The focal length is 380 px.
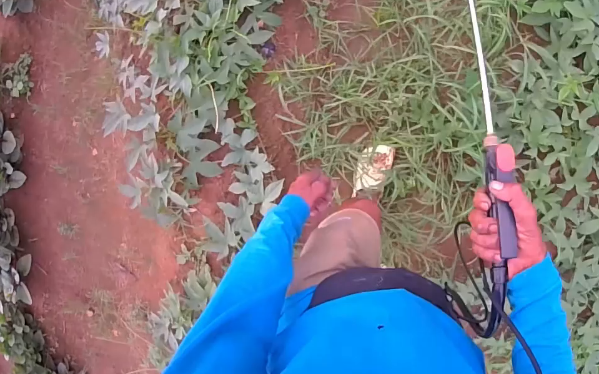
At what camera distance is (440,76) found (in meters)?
1.072

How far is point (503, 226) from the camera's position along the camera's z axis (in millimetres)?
390

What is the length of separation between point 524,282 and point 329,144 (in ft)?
2.805

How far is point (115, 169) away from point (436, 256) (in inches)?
51.78

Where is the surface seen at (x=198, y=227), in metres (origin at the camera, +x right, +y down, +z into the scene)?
(-0.355, 0.143, 1.306)

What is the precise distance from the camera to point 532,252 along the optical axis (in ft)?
1.244

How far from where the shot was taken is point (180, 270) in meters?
1.389

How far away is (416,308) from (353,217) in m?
0.339

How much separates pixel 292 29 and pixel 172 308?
1011 mm

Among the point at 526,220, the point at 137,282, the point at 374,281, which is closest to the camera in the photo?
the point at 526,220

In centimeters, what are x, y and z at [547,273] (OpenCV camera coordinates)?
(28.5, 10.9, 37.5)

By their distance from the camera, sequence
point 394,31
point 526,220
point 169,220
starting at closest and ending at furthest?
point 526,220
point 394,31
point 169,220

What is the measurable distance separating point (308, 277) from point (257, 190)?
57.4 cm

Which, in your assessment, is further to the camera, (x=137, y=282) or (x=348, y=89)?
(x=137, y=282)

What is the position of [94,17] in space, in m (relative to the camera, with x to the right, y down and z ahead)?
(-0.923, -0.684, 1.368)

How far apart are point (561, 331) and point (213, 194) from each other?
113.7 centimetres

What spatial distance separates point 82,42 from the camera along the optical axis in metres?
1.405

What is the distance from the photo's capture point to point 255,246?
55.2cm

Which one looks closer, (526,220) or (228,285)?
(526,220)

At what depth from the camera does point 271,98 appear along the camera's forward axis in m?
1.232

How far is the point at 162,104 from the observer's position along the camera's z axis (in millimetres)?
1338

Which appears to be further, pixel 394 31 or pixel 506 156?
pixel 394 31

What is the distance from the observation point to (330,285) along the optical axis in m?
0.600
